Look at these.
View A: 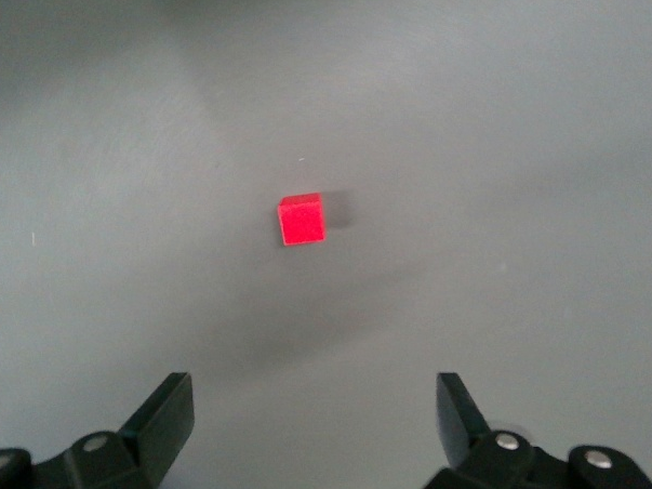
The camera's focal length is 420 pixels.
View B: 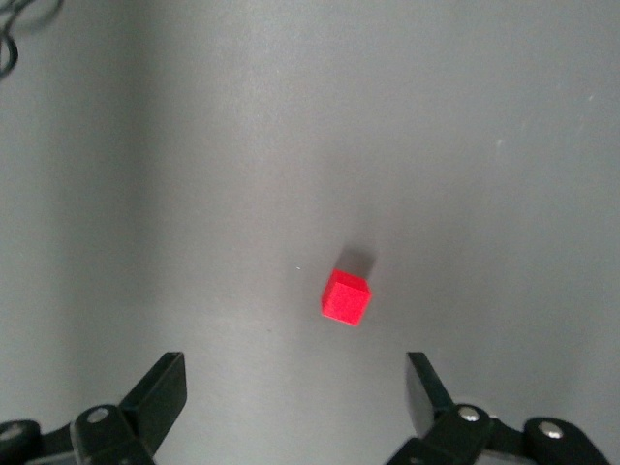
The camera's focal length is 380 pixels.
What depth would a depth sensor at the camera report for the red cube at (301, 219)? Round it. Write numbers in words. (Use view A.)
thirty-five centimetres

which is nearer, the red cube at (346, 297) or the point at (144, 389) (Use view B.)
the point at (144, 389)

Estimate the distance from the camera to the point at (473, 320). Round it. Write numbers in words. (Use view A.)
forty-two centimetres

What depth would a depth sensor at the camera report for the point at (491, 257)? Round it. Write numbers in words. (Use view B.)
thirty-seven centimetres

